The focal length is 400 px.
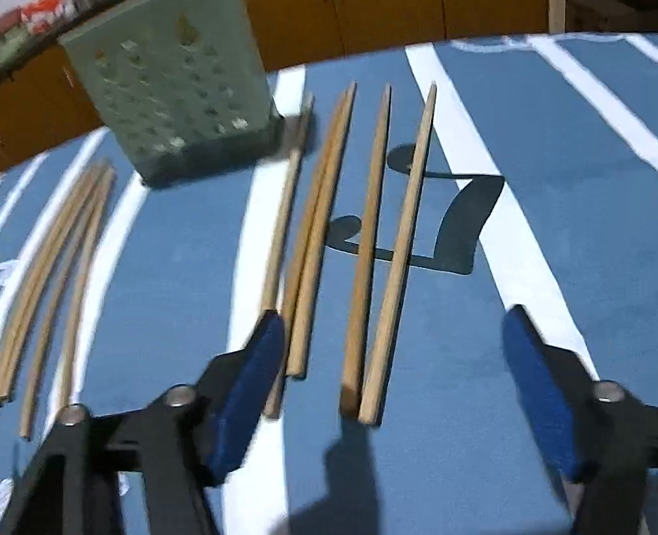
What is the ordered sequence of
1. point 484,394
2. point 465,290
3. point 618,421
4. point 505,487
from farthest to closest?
point 465,290
point 484,394
point 505,487
point 618,421

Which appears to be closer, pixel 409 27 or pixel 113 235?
pixel 113 235

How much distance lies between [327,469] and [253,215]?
15.9 cm

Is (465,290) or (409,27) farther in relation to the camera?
(409,27)

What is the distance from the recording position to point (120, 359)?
0.667 ft

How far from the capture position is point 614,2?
768 millimetres

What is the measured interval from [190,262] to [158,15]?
0.155 m

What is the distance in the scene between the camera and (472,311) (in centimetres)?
17.0

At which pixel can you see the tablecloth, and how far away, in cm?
[657,258], 15.2 cm

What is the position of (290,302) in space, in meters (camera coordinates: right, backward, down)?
(-0.019, -0.194, 0.017)

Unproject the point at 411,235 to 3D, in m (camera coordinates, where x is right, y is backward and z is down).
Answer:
(0.042, -0.204, -0.016)

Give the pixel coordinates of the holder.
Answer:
[169,102]

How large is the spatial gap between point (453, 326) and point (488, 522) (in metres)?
0.086

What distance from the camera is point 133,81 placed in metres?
0.235

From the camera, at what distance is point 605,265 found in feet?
0.526

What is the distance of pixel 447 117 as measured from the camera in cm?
26.7

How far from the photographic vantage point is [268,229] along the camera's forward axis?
23.8 centimetres

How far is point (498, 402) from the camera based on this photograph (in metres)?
0.142

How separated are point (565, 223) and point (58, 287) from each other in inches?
13.34
